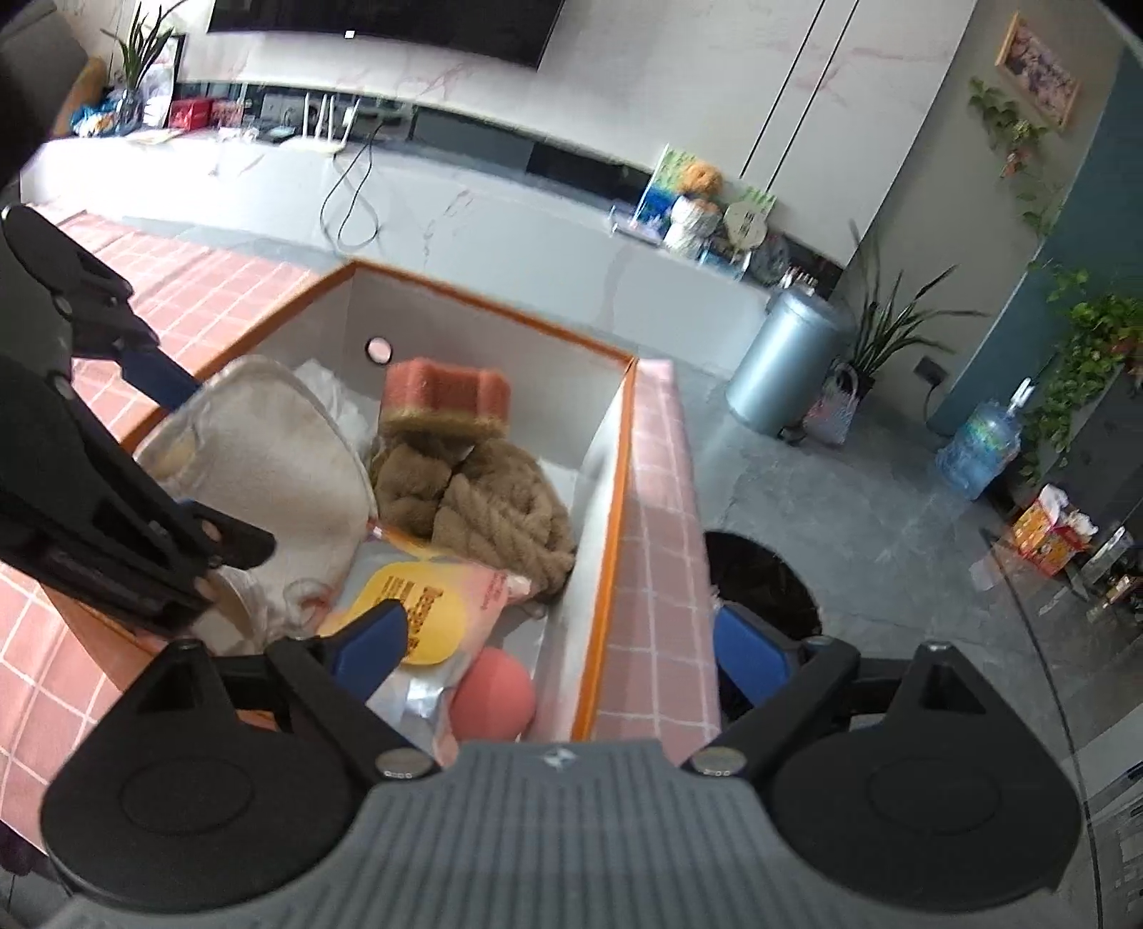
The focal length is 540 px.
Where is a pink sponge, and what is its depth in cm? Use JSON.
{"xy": [447, 386], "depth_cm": 27.4}
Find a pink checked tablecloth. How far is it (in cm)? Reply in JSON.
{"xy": [658, 515], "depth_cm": 42.3}
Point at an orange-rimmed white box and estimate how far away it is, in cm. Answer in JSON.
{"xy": [614, 457], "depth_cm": 29.2}
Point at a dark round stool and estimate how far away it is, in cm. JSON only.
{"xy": [756, 572], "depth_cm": 71.3}
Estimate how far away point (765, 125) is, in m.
1.271
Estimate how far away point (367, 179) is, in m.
1.255
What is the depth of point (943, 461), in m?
1.831
